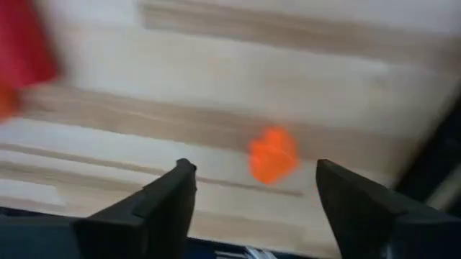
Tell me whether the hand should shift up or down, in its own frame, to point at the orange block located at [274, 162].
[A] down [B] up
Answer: [A] down
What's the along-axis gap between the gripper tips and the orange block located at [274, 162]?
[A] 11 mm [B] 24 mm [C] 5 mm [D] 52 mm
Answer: [D] 52 mm
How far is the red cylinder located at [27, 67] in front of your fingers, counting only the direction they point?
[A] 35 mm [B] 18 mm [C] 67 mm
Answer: [C] 67 mm
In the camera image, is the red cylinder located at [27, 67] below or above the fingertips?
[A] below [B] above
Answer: [B] above
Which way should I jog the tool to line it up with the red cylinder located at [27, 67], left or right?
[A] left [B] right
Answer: [A] left
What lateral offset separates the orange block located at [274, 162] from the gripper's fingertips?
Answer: 17 mm right.
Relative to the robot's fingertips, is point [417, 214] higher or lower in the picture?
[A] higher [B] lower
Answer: [B] lower
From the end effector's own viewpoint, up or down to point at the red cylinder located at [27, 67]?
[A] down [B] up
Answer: [B] up
